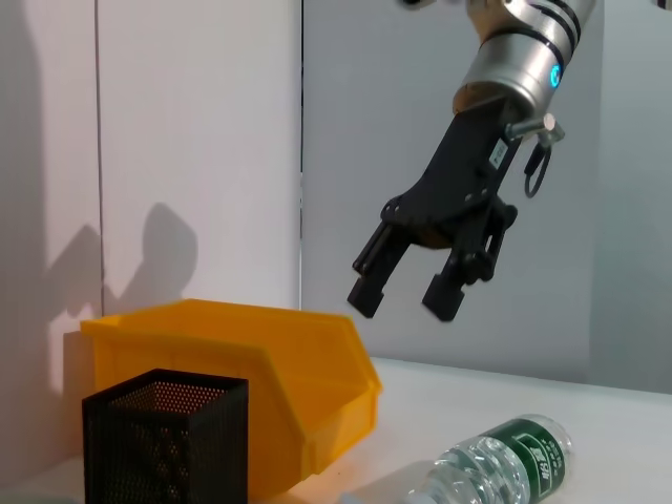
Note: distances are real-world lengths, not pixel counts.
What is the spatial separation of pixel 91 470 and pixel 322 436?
0.166 m

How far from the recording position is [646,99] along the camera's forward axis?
1877 mm

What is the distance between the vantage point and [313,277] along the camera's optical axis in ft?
3.080

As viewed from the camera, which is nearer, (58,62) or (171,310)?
(58,62)

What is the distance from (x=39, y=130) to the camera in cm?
50.3

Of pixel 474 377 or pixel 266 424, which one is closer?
pixel 266 424

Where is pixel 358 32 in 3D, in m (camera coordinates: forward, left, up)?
(0.890, -0.042, 0.308)

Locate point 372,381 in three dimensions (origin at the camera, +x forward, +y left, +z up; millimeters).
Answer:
(550, -38, -110)

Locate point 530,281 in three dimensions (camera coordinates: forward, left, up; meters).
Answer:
(0.830, -0.261, -0.036)

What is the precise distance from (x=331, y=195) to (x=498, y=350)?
31.4 cm

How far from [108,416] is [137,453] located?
26mm

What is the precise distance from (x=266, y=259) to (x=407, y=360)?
0.795 feet

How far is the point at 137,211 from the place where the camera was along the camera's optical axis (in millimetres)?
610

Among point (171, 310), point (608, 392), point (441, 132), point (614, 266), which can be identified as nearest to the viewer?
point (171, 310)

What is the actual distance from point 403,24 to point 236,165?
30.9 centimetres

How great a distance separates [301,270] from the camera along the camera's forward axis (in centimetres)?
94.4

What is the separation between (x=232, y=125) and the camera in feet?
2.481

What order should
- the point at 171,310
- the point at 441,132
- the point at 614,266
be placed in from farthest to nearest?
the point at 614,266
the point at 441,132
the point at 171,310

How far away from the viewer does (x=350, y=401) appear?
54.5 centimetres

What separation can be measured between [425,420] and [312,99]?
0.492 m

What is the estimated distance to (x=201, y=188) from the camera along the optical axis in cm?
70.3

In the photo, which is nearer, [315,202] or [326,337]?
[326,337]

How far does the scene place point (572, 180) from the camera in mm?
807
